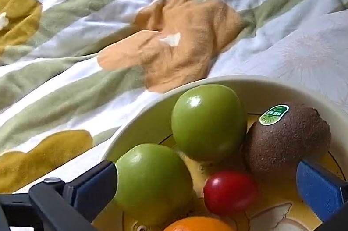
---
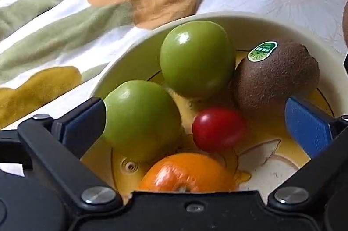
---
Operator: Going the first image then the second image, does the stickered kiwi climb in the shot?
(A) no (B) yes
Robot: (B)
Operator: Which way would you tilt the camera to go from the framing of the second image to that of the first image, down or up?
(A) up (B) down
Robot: (A)
